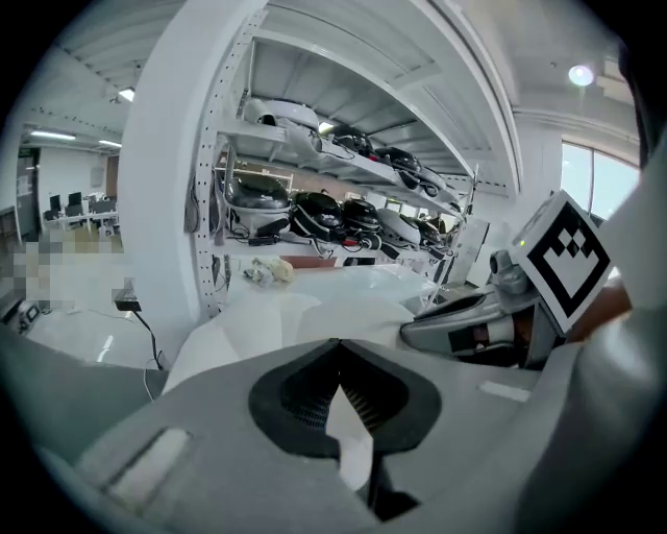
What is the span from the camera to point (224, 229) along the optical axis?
19.95 inches

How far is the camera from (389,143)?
43.78 inches

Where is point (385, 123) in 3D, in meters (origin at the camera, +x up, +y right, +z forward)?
(0.952, 0.330, 0.824)

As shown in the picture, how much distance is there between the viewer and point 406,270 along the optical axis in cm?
181.8

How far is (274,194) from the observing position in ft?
1.913

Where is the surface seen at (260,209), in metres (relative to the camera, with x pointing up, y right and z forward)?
(0.209, -0.283, 0.537)

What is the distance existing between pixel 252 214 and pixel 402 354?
62.0 cm

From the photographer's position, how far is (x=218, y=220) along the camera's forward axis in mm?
478

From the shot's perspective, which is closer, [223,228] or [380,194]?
[223,228]

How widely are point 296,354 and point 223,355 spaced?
22.12 inches

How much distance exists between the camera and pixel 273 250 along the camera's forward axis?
592mm

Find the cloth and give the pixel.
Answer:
(348, 422)

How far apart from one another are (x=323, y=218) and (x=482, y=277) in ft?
13.978

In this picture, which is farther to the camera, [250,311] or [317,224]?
[317,224]

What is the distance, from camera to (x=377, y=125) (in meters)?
0.876

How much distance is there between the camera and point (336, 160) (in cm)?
55.5

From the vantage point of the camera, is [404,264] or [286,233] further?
[404,264]

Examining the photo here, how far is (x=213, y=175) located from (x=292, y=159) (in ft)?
1.832
